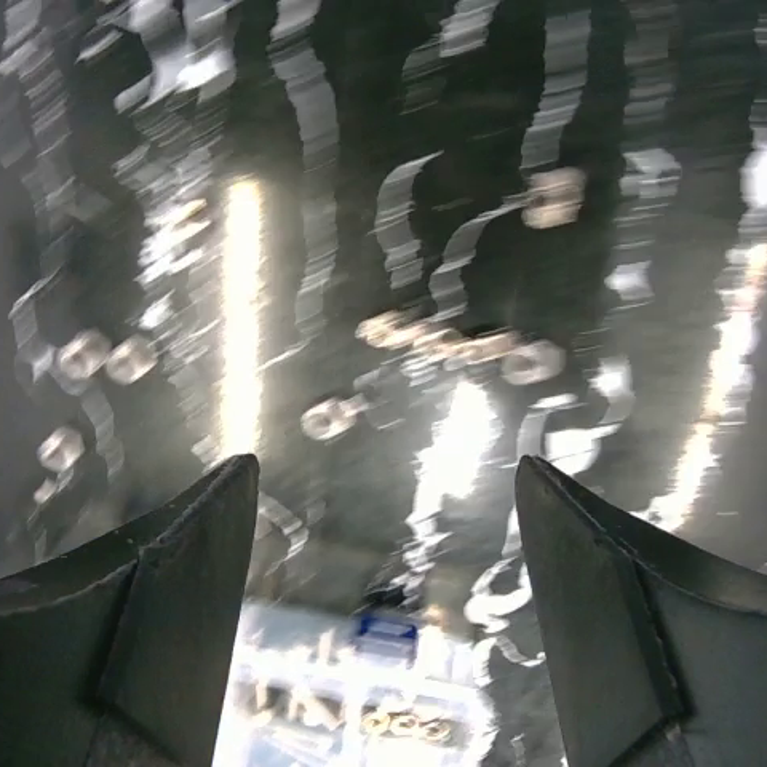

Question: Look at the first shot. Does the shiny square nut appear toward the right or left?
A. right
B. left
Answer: B.

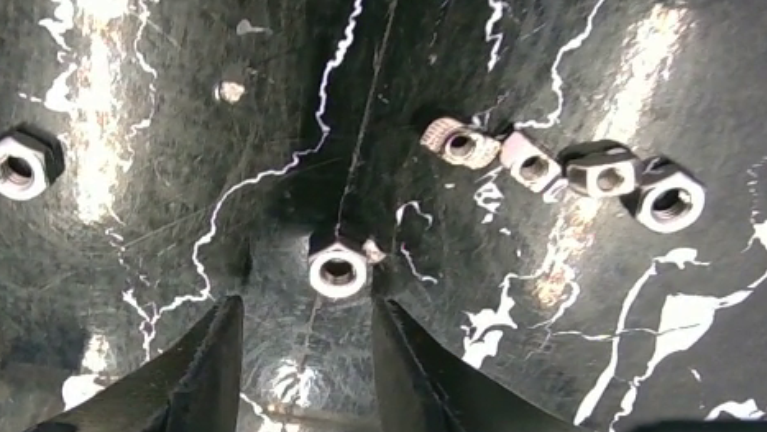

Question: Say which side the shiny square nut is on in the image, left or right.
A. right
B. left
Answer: A.

